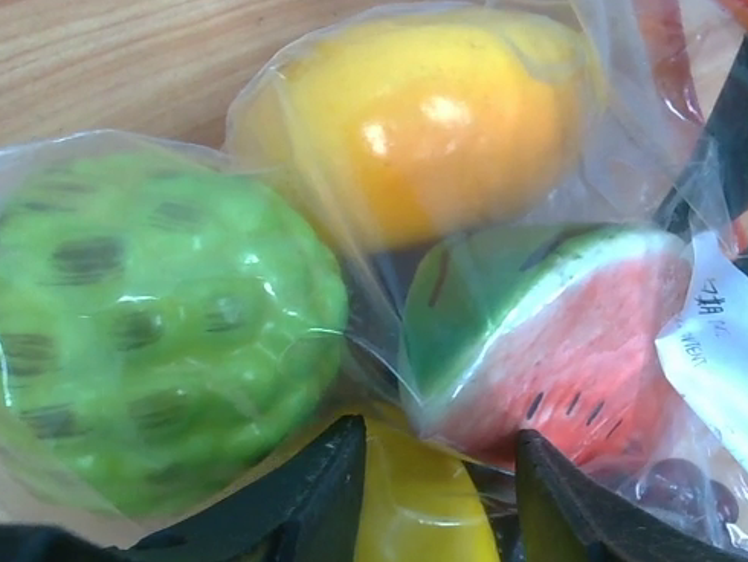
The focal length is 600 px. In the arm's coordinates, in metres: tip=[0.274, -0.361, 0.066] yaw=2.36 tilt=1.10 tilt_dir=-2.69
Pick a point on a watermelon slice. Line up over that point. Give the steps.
Watermelon slice: at (531, 326)
Going straight down, the gripper lands at: (438, 436)
Gap right in the image ~ 0.004 m
Gap up in the image ~ 0.024 m
Image right, in the arm's axes = (cos(yaw), sin(yaw)) = (cos(2.36), sin(2.36)) = (-0.710, 0.704)
Image up, in the arm's axes = (-sin(yaw), cos(yaw)) = (-0.704, -0.710)
Move = gap right * image right + gap up * image up = 0.004 * (-0.710, 0.704) + 0.024 * (-0.704, -0.710) = (-0.020, -0.014) m
Goal = tip + move = (0.274, -0.361) + (-0.020, -0.014) = (0.254, -0.375) m
Length of the move = sqrt((-0.020)**2 + (-0.014)**2) = 0.024 m
Lined up to begin with (within 0.02 m)? 0.024 >= 0.02, so no
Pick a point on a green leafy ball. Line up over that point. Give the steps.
Green leafy ball: at (148, 310)
Going straight down, the gripper lands at: (438, 436)
Gap right in the image ~ -0.069 m
Gap up in the image ~ 0.021 m
Image right, in the arm's axes = (cos(yaw), sin(yaw)) = (cos(2.36), sin(2.36)) = (-0.710, 0.704)
Image up, in the arm's axes = (-sin(yaw), cos(yaw)) = (-0.704, -0.710)
Move = gap right * image right + gap up * image up = -0.069 * (-0.710, 0.704) + 0.021 * (-0.704, -0.710) = (0.034, -0.063) m
Goal = tip + move = (0.274, -0.361) + (0.034, -0.063) = (0.308, -0.424) m
Length of the move = sqrt(0.034**2 + (-0.063)**2) = 0.072 m
Lined up to begin with (within 0.02 m)? 0.072 >= 0.02, so no
